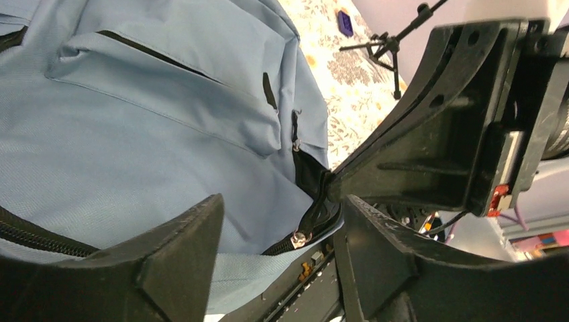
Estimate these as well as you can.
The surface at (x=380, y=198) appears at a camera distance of 175 millimeters.
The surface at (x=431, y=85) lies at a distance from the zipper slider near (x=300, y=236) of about 121 millimeters.
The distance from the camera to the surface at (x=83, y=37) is 230 millimeters.
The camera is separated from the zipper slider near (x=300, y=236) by 188 millimeters.
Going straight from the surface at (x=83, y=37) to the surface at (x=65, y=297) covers 254 millimeters.
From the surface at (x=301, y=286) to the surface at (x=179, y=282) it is 274 millimeters.
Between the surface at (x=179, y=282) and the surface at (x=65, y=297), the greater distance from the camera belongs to the surface at (x=179, y=282).
